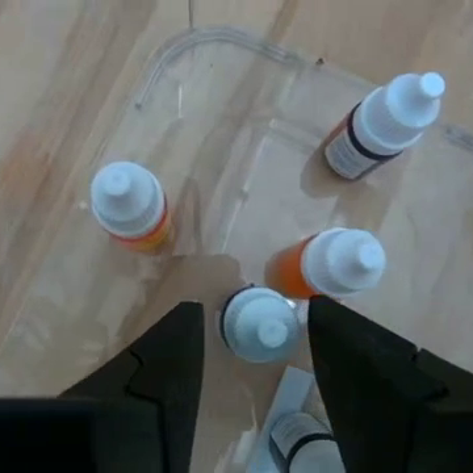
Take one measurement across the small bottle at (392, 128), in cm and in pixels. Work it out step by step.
Physical size ≈ 1.7 cm
Edge pixels: (365, 99), (409, 146)
Size in pixels = sqrt((409 - 365)^2 + (146 - 99)^2) = 64 px
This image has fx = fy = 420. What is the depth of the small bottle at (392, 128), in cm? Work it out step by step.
Depth = focal length * physical size / size in pixels = 420 * 1.7 / 64 = 11.2 cm
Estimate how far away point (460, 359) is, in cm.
13.8
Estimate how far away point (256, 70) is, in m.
0.147
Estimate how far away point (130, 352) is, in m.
0.071
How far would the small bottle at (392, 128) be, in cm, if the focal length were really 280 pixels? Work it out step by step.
Depth = focal length * physical size / size in pixels = 280 * 1.7 / 64 = 7.4 cm
